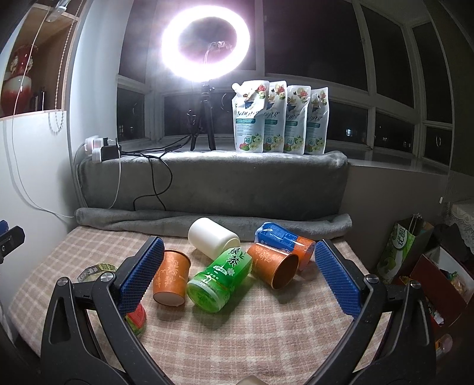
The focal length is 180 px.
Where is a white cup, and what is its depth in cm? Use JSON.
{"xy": [213, 241], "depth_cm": 33.7}
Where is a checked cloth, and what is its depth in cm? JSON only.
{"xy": [237, 335], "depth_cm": 20.0}
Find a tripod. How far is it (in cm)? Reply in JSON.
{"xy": [206, 114], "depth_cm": 48.9}
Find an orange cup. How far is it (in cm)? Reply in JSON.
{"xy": [170, 277], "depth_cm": 24.8}
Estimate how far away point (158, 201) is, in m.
0.463
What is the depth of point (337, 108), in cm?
107.6
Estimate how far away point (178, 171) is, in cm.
43.7
